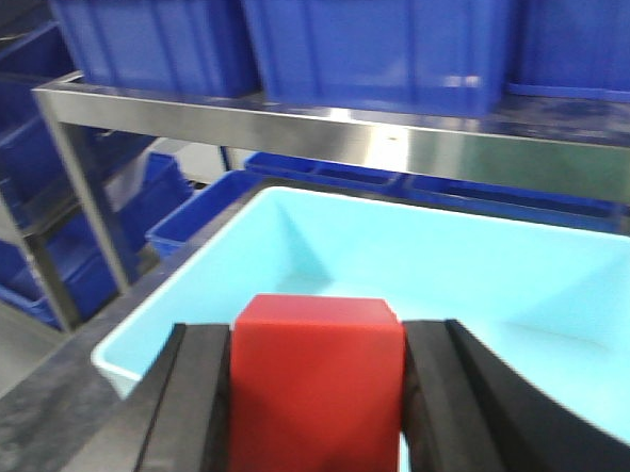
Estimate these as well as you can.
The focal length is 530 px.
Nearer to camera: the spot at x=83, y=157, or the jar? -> not found
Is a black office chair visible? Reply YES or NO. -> NO
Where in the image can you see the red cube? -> x=316, y=403
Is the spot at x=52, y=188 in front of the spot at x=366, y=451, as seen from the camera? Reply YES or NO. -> NO
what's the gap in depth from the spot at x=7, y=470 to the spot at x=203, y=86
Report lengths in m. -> ~0.344 m
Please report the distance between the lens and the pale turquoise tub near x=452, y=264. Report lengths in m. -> ~0.461 m
